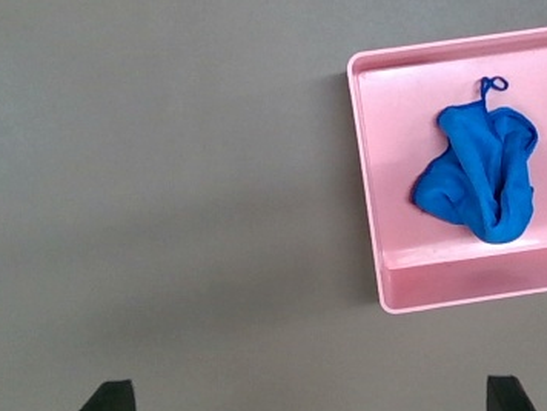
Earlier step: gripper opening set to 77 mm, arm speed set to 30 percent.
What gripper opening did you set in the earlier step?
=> The gripper opening was set to 77 mm.
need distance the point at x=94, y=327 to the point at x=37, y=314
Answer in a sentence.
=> Taking depth into account, the point at x=94, y=327 and the point at x=37, y=314 are 2.5 inches apart.
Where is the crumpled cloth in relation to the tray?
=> The crumpled cloth is in the tray.
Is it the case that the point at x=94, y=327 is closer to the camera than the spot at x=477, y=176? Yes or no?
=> no
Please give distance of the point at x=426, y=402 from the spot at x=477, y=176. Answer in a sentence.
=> The spot at x=477, y=176 lies at a distance from the point at x=426, y=402 of about 10.9 inches.
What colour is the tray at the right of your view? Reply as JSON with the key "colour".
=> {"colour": "pink"}
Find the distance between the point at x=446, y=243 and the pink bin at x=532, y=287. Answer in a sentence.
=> The vector from the point at x=446, y=243 to the pink bin at x=532, y=287 has a length of 4.3 inches.
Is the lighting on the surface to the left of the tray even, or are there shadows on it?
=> There are soft, dark shadows on the surface to the left of the tray.
